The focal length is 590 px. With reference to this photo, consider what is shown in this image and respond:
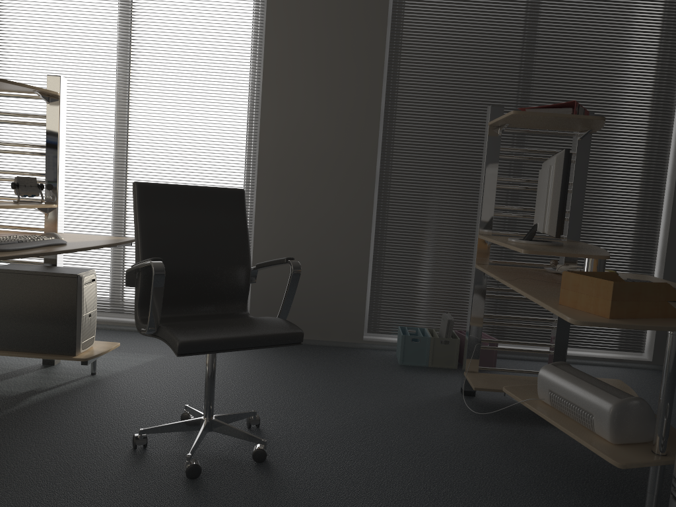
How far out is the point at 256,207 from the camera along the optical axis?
3.98 m

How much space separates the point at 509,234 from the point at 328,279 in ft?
4.44

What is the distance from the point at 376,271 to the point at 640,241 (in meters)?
1.83

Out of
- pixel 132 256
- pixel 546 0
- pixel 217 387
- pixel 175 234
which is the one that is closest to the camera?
pixel 175 234

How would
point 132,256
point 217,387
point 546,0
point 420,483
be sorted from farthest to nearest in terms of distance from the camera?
point 132,256
point 546,0
point 217,387
point 420,483

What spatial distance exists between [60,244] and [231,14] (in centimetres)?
217

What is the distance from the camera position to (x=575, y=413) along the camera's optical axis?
2135 mm

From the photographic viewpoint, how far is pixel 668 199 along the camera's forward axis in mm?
3985

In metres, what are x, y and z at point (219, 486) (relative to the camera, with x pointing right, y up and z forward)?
(-0.42, -0.82, 2.07)

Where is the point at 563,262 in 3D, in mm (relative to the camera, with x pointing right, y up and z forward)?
(1206, -48, 3132)

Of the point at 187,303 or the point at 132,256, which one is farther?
the point at 132,256

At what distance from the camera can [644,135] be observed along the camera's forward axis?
3.96m

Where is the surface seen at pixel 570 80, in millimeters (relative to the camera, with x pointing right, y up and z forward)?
(1560, 1161, 3924)

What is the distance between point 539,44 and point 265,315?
2.60 m

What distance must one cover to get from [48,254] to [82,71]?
218 cm

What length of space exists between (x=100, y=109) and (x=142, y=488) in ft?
9.28

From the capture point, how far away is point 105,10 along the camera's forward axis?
13.3 ft

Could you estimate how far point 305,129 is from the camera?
3918mm

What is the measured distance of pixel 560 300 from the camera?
6.60 ft

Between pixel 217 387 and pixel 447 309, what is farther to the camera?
pixel 447 309

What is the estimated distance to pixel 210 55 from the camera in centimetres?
406

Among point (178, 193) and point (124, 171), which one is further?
point (124, 171)

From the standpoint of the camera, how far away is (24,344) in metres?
2.98
